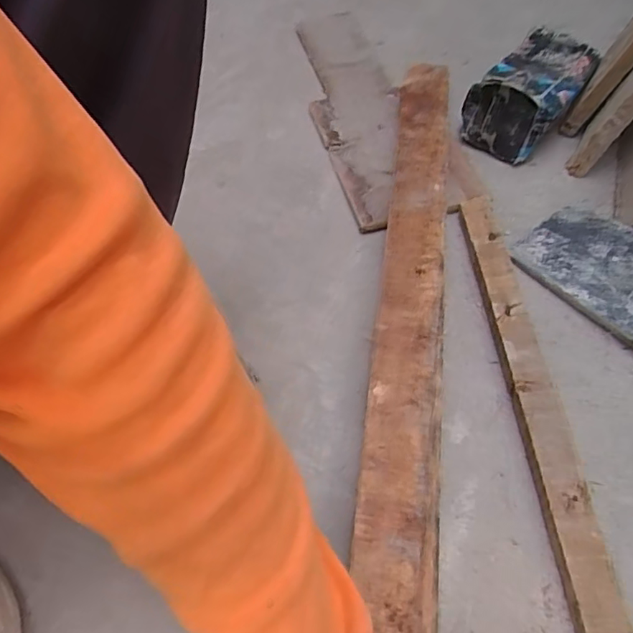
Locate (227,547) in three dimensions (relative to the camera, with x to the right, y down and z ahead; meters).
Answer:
(-0.033, 0.085, 0.198)

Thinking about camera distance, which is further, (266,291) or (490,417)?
(266,291)

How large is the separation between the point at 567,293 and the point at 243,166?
0.379 m

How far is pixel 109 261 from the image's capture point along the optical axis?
163 mm

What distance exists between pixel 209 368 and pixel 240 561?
0.249 ft

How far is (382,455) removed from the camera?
36.1 centimetres

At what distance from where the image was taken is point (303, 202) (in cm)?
59.5

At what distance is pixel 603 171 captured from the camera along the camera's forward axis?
585mm

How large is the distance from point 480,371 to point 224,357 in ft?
1.070

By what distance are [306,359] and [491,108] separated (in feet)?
1.121

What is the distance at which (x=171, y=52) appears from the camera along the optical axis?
0.778 ft

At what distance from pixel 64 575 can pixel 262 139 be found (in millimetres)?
511

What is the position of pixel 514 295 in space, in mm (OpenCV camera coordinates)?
(174, -19, 472)

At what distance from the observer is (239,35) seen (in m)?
0.806

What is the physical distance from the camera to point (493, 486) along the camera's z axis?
1.336 ft

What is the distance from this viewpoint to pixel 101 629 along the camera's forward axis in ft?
1.205

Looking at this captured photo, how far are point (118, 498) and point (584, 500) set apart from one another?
1.038ft

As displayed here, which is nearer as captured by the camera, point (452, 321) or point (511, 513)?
point (511, 513)

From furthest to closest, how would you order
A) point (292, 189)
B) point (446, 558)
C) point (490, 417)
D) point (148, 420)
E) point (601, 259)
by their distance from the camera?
point (292, 189)
point (601, 259)
point (490, 417)
point (446, 558)
point (148, 420)

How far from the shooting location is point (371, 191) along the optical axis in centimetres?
58.3

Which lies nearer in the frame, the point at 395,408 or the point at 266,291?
the point at 395,408

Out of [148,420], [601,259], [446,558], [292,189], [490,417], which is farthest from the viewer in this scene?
[292,189]

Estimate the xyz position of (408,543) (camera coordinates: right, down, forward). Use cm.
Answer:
(5.6, 13.8, 32.7)
